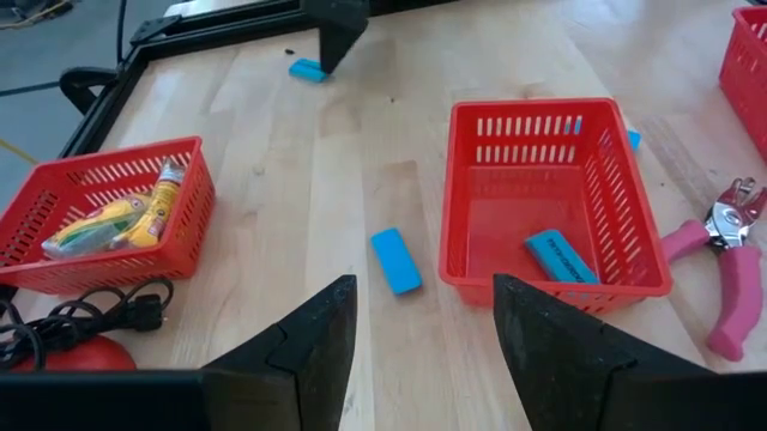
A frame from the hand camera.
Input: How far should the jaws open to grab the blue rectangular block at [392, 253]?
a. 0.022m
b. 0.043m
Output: a
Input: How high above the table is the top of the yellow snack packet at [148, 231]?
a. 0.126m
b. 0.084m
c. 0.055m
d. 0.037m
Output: c
